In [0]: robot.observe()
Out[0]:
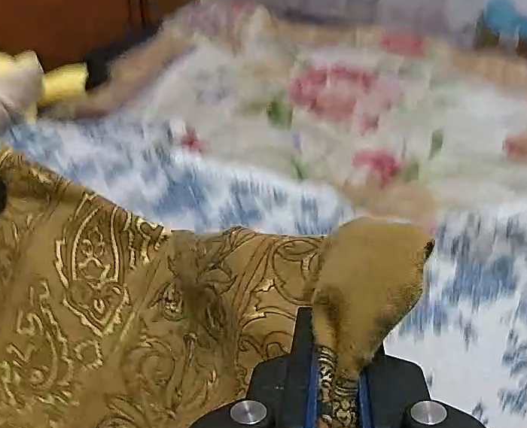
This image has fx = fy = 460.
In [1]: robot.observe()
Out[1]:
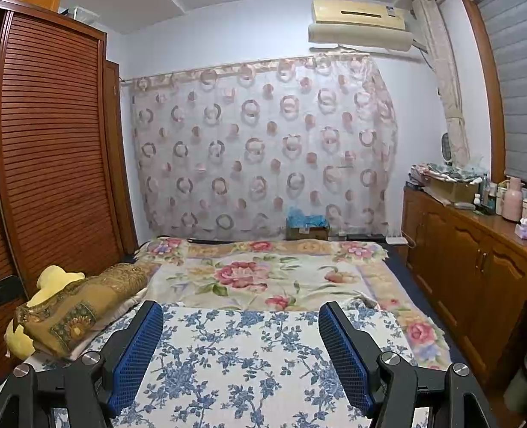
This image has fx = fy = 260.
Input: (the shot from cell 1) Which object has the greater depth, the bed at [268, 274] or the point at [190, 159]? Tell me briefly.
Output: The point at [190, 159] sits farther back.
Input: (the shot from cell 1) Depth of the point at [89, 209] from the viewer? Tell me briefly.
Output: About 114.9 centimetres.
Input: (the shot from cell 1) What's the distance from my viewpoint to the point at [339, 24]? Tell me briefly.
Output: Maybe 159.1 centimetres.
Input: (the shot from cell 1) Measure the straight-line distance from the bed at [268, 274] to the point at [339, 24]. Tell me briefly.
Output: That's roughly 185.1 centimetres.
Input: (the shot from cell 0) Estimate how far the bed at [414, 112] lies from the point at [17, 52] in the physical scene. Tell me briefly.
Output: Estimated: 97.1 centimetres.
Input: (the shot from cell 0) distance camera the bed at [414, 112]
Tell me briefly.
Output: 98.2 centimetres, roughly.
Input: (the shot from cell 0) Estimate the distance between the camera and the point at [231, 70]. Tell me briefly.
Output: 117.1 centimetres.
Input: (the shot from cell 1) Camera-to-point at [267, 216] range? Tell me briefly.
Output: Approximately 220.7 centimetres.
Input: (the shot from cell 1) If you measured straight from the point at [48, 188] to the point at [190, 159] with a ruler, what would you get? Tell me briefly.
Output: Around 136.8 centimetres.
